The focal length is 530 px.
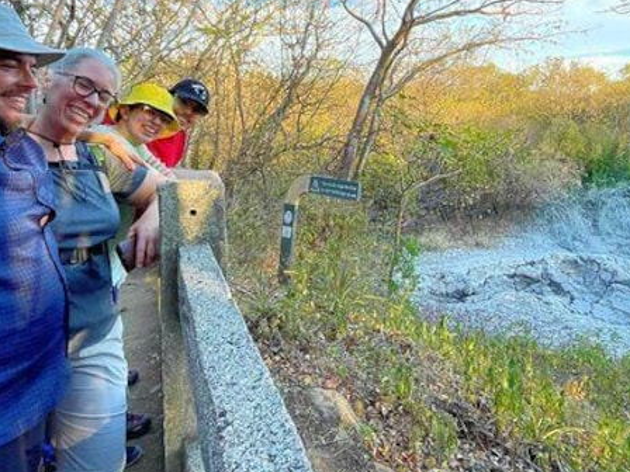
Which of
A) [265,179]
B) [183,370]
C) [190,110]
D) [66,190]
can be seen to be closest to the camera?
[66,190]

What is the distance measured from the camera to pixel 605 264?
38.0ft

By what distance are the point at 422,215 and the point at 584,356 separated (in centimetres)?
726

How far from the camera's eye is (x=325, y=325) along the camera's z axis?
3814 mm

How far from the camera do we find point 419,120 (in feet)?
28.4

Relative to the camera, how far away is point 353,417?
293cm

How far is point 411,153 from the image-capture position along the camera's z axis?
29.5 feet

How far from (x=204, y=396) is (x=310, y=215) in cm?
523

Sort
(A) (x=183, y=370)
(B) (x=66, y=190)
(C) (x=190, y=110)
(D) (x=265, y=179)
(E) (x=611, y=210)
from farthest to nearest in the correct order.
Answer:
1. (E) (x=611, y=210)
2. (D) (x=265, y=179)
3. (C) (x=190, y=110)
4. (A) (x=183, y=370)
5. (B) (x=66, y=190)

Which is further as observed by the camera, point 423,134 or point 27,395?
point 423,134

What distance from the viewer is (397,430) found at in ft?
10.0

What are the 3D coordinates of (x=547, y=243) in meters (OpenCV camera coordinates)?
(6.12, 0.17, 13.55)

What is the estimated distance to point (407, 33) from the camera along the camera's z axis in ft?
24.8

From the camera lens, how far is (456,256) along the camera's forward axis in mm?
12591

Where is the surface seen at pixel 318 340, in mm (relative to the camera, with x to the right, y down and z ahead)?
(33, 688, 3594)

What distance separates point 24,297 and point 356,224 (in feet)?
16.5

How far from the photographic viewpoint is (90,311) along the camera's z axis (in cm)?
164

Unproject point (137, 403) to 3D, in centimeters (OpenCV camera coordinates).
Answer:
(-98, 92, 308)

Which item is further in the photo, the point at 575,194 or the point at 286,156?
the point at 575,194

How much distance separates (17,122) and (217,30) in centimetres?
681

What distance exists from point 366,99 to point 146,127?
571cm

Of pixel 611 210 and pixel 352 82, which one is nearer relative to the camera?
pixel 352 82

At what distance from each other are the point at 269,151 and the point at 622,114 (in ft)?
45.7
